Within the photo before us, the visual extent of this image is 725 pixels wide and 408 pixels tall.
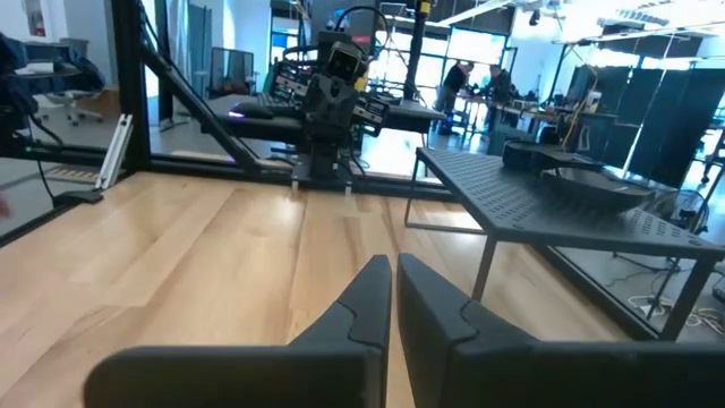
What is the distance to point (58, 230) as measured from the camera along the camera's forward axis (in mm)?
468

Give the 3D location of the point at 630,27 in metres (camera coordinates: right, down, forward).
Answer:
(3.070, -2.026, 4.115)

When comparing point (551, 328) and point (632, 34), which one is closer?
point (551, 328)

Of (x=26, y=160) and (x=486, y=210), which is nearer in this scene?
(x=486, y=210)

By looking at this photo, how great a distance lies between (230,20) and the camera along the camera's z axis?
178.12 inches

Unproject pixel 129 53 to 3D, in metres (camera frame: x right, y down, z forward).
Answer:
(-0.403, -0.268, 0.639)

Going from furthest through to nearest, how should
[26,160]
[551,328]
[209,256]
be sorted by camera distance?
[26,160] > [209,256] > [551,328]

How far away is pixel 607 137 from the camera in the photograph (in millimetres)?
4282

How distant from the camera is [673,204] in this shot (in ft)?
8.83

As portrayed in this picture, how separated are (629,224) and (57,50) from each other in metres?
1.02

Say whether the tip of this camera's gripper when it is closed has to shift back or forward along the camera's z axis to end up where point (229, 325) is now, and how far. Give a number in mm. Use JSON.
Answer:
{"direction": "forward", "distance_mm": 238}

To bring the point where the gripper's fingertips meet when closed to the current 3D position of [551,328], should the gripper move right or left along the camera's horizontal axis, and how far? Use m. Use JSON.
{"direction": "right", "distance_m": 0.206}

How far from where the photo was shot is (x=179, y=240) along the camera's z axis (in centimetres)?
48.3

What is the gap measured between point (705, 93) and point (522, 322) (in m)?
5.25

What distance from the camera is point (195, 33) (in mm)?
4474

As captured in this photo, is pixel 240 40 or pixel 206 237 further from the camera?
pixel 240 40

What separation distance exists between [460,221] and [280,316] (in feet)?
1.39

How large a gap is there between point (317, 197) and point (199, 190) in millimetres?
213

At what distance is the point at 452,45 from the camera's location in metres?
4.60

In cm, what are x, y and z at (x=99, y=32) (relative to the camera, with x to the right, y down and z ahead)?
(-275.4, -184.5, 384.5)

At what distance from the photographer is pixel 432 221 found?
668mm

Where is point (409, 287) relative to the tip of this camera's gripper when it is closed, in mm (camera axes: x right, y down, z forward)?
(1, 1, -22)

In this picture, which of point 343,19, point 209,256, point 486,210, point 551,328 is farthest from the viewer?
point 343,19

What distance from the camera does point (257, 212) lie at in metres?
0.60

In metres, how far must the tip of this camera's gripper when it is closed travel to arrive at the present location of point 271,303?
0.31

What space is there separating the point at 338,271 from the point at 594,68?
16.559ft

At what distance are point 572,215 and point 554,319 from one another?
14.7cm
